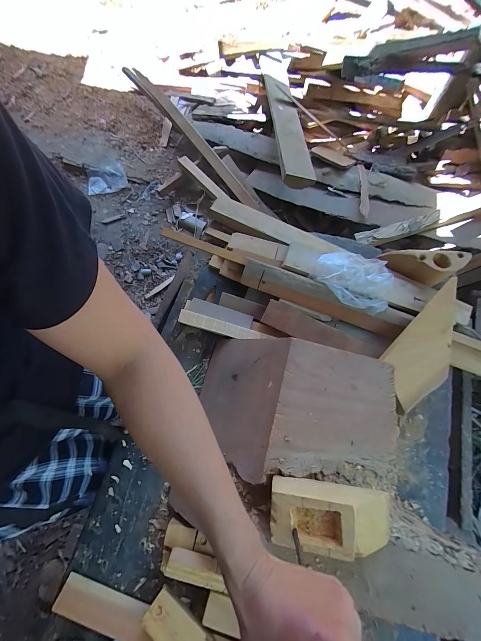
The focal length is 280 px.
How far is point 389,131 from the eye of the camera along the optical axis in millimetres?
1240

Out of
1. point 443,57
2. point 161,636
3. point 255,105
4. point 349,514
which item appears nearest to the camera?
point 349,514

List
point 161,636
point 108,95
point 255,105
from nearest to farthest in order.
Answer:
point 161,636 → point 255,105 → point 108,95

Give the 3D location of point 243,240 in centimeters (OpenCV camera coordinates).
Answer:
(0.6, -18.3, 64.1)

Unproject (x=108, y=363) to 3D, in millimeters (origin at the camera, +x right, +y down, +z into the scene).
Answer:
(-109, 36, 234)

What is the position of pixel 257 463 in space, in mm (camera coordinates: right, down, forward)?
(24, 208, 409)

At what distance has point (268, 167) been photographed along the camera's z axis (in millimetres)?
1318

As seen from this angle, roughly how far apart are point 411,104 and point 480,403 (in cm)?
138.1

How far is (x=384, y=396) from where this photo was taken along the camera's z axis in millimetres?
427

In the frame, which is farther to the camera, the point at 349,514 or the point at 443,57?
the point at 443,57

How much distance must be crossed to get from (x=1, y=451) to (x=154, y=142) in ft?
5.38

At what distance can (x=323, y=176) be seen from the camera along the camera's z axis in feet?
4.01

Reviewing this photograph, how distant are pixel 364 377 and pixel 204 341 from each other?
33.0 centimetres

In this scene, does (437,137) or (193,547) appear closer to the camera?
(193,547)

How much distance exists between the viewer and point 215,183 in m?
1.38

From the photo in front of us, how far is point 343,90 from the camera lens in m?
1.29

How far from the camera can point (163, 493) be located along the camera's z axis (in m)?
0.53

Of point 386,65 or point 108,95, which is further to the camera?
point 108,95

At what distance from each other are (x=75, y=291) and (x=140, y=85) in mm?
1849

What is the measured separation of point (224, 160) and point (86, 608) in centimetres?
155.0

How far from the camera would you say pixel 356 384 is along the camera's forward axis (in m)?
0.43

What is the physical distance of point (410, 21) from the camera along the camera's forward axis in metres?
1.40

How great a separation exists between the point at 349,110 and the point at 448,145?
49.8 cm
